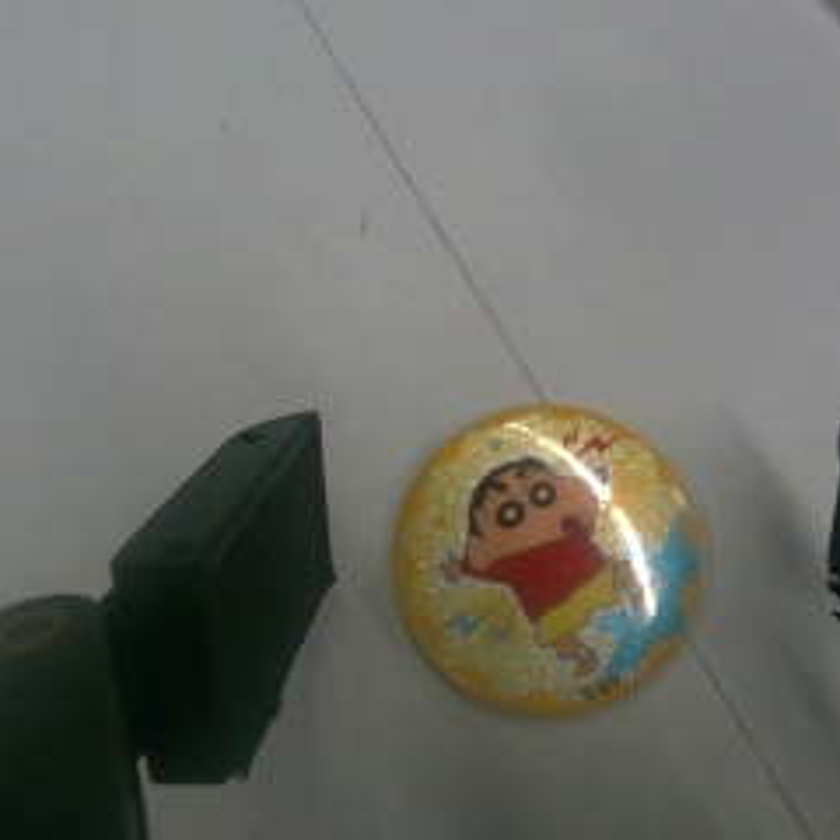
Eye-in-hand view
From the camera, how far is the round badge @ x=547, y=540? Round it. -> 11 cm
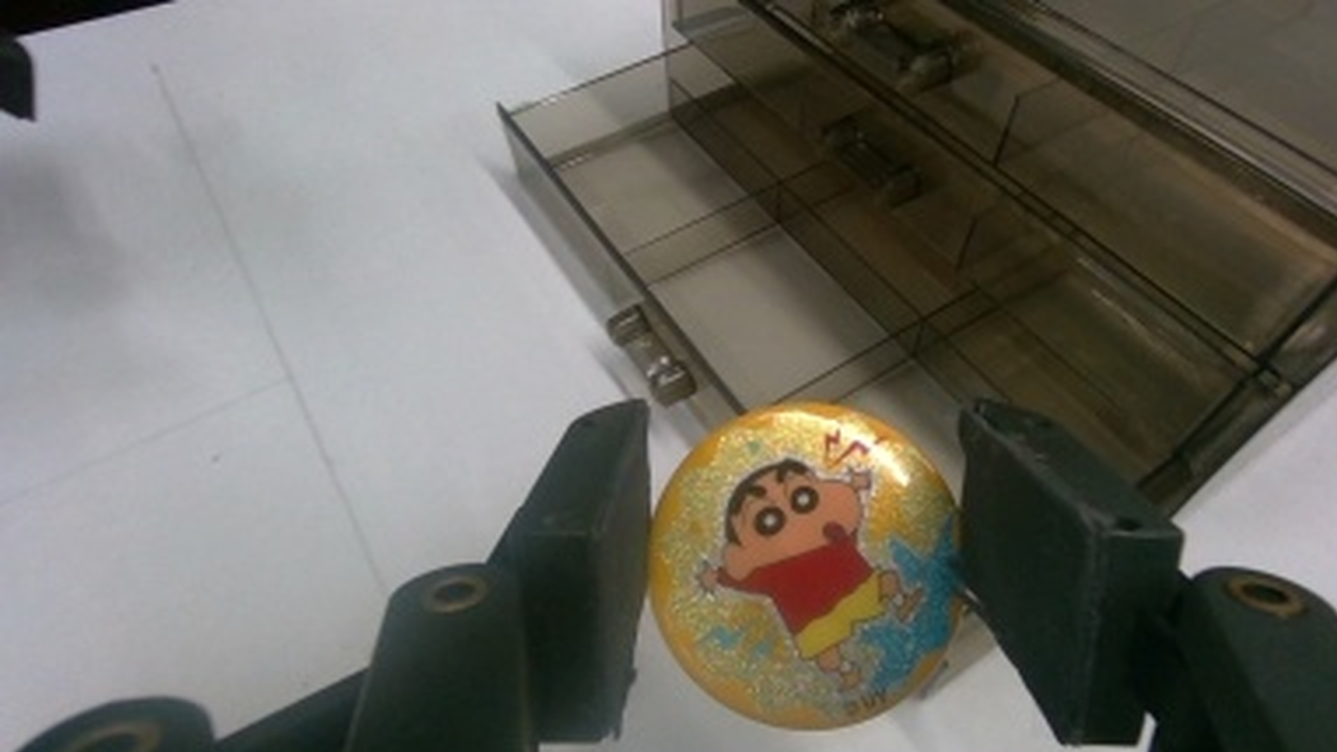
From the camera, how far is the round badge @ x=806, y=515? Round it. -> 9 cm
